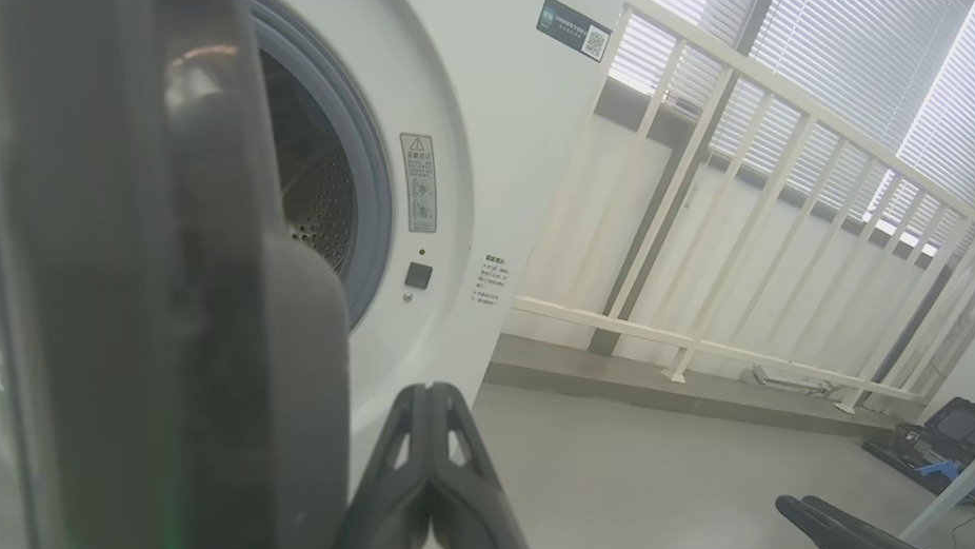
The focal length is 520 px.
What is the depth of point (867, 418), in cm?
224.6
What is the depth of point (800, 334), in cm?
204.3
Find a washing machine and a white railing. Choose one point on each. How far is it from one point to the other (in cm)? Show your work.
Washing machine: at (435, 36), depth ≈ 37.6 cm
White railing: at (828, 345), depth ≈ 212.5 cm
Gap in the image plane ≈ 163.5 cm
Depth gap = 212.5 − 37.6 = 174.9 cm
Total distance = √(gap in the image plane² + depth gap²) = √(163.5² + 174.9²) = 239.4 cm
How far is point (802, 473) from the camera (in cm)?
163.3
